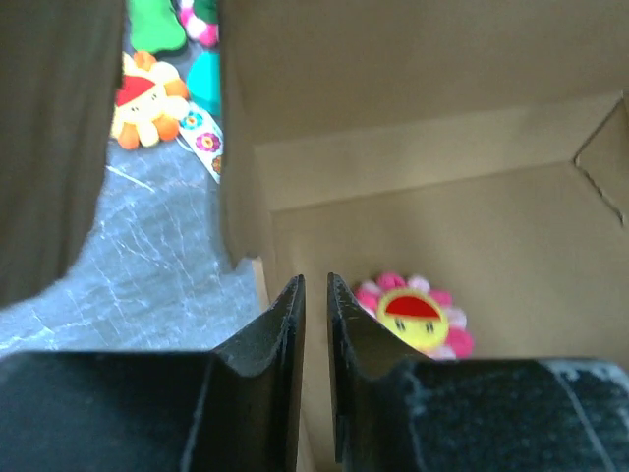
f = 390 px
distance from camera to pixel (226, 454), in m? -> Approximately 0.046m
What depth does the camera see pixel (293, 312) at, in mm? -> Approximately 107mm
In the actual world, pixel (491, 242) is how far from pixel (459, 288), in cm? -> Approximately 4.3cm
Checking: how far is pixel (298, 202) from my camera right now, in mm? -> Approximately 264mm
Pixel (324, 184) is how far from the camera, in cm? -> Approximately 25.2cm
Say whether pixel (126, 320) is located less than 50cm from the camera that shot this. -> Yes
